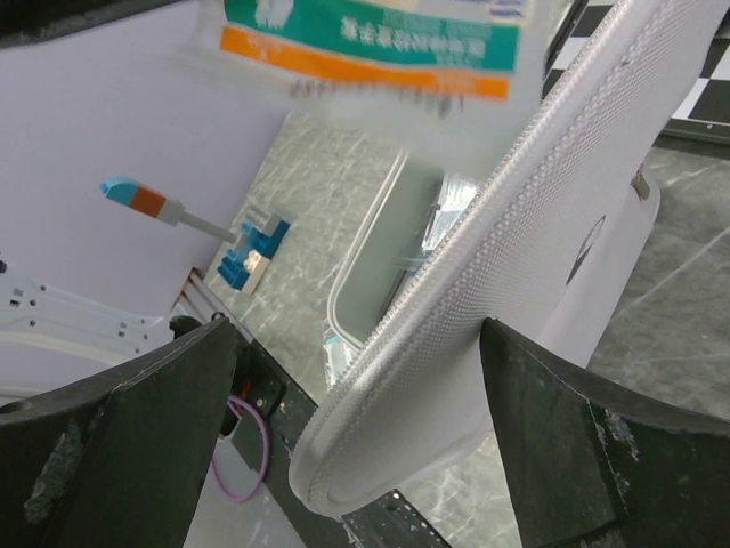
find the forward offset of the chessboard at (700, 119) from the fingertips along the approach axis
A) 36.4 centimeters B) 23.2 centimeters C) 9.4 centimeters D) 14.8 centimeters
B
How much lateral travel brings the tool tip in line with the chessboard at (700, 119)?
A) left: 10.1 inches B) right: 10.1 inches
B
